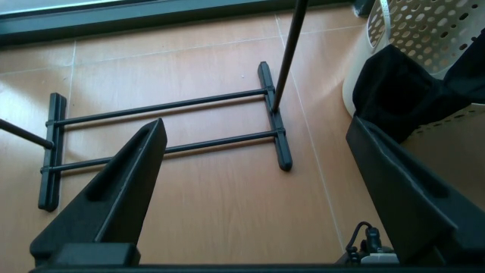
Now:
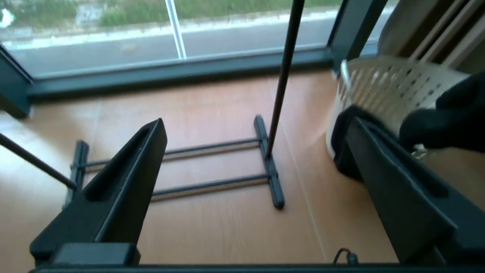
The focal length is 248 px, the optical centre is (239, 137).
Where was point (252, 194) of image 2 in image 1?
[255, 154]
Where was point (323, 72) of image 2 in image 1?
[341, 8]
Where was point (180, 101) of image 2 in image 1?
[170, 46]
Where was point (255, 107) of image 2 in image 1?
[259, 51]
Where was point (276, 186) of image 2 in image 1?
[283, 145]
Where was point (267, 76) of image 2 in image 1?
[274, 14]
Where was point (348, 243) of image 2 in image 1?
[365, 210]
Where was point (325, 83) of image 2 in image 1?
[344, 21]
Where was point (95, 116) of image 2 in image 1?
[72, 64]
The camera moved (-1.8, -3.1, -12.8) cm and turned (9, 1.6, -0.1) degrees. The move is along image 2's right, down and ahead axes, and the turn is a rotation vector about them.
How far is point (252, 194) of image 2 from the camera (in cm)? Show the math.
Match in image 1: (255, 154)
Lens distortion: small
With the camera's turn undone = (255, 154) rotated by (-9, -1.6, 0.1) degrees = (248, 194)
Parallax in x = 248 - 252 = -4 px, too small to triangulate
Depth ~ 80.6 cm
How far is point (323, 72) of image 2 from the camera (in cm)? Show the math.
Match in image 1: (341, 8)
Lens distortion: small
With the camera's turn undone = (341, 8) rotated by (-9, -1.6, 0.1) degrees = (327, 55)
Parallax in y = 55 - 72 = -17 px
Pixels from centre = 55 - 137 = -82 px
Depth = (focal length * move down - pixels from centre * move ahead) / parallax = (248 * (-3.1) - (-82) * (-12.8)) / (-17) = (-768.8 - 1049.6) / (-17) = -1818.4 / (-17) = 107.0 cm
